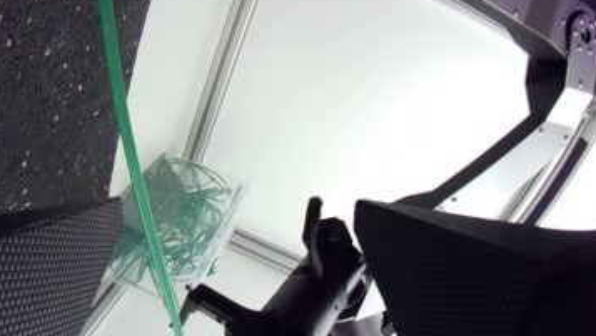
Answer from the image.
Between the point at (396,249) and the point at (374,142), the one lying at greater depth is the point at (374,142).
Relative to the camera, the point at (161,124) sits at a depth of five hundred ninety-five millimetres.
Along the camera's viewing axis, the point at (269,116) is seven hundred ninety-eight millimetres out.
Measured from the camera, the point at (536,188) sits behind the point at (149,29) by three hundred forty-nine millimetres.
